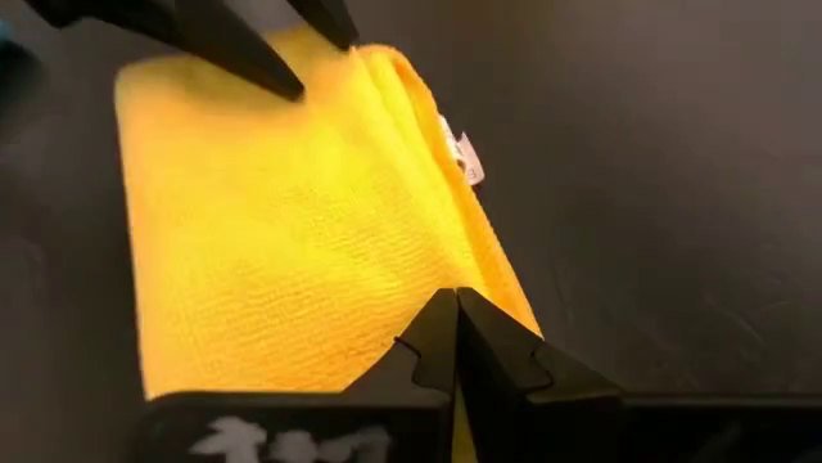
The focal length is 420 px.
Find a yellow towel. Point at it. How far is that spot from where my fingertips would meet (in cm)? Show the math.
Where the fingertips would meet: pixel (453, 304), depth: about 10.9 cm
Yellow towel: pixel (306, 217), depth: about 12.0 cm
Forward = object depth - fingertip depth = 12.0 - 10.9 = 1.1 cm
Right of the fingertips: about -4.1 cm
Down from the fingertips: about -2.3 cm
Total distance = sqrt(forward^2 + right^2 + down^2) = sqrt(1.1^2 + (-4.1)^2 + (-2.3)^2) = 4.8 cm
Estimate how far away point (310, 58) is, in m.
0.14
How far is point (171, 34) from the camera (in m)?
0.12
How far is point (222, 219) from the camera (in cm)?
11.8
